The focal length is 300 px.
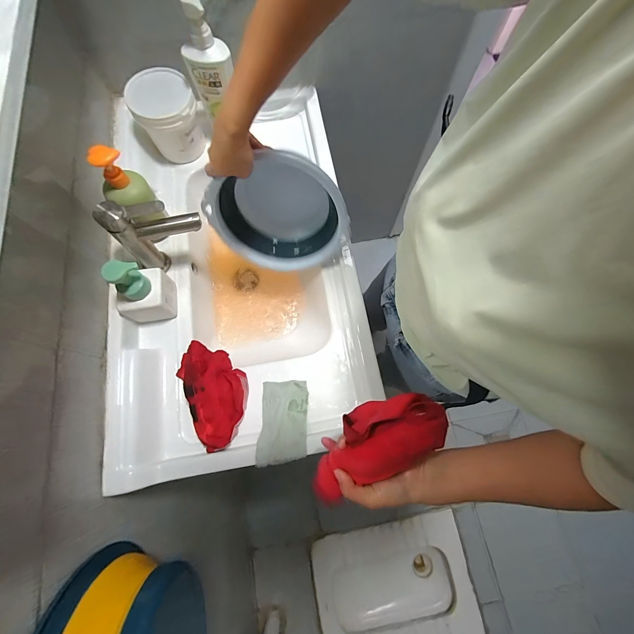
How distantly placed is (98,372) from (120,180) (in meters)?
0.315

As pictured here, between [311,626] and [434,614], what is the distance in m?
0.454

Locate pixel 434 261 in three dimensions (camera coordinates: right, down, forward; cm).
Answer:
(9.8, -4.6, 24.7)

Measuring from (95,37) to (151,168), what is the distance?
9.00 inches

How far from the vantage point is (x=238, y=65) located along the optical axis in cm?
29.9

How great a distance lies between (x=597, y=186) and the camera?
0.516 feet

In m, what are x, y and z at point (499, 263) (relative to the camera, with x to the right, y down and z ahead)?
(0.129, -0.038, 0.211)

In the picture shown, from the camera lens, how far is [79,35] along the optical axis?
54.7cm

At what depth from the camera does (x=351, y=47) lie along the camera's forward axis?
2.106 ft

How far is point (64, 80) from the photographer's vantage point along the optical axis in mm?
579

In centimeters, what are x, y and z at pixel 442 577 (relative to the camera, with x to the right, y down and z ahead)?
(49.7, 103.1, 117.8)

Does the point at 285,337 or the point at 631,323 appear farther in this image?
the point at 285,337

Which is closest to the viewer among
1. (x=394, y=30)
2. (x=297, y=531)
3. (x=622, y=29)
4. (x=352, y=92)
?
(x=622, y=29)

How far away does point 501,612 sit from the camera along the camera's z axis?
3.599 ft

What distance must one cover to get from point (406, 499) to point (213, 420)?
308 mm

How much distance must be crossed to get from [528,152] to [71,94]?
823 millimetres

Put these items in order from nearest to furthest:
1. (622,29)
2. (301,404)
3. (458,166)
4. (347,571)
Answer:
(622,29) → (458,166) → (301,404) → (347,571)

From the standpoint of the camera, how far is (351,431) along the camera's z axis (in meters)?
0.343

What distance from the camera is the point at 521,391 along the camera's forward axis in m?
0.217

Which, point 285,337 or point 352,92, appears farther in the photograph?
point 352,92

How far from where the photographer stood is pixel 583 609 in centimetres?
114.4

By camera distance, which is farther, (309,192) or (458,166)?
(309,192)

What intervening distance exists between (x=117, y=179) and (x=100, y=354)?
0.289 metres
